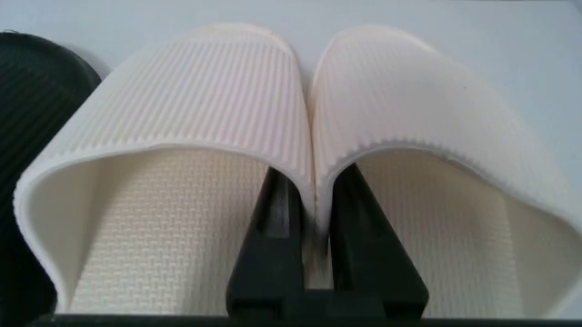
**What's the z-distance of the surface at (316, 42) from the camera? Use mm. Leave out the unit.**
226

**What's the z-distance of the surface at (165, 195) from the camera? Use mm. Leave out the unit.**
129

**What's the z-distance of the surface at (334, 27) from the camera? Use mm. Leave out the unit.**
232

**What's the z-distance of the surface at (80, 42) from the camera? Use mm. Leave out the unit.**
207

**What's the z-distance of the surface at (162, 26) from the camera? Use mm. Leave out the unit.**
220

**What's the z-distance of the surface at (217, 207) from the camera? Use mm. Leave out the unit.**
130

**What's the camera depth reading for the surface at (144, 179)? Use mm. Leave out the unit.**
132

